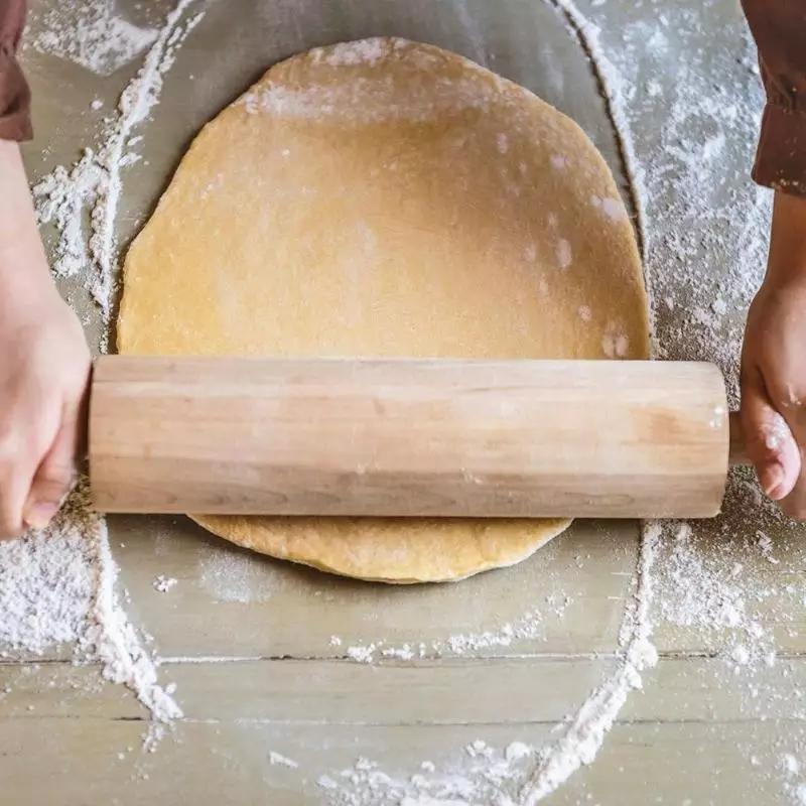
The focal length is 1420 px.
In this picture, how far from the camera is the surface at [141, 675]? The surface at [141, 675] sits about 58.3 cm away.
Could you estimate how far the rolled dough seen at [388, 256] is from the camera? 62.3 cm or so.
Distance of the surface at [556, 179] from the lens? Approximately 64.2 cm.
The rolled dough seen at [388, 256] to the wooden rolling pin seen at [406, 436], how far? Approximately 11.0 cm.
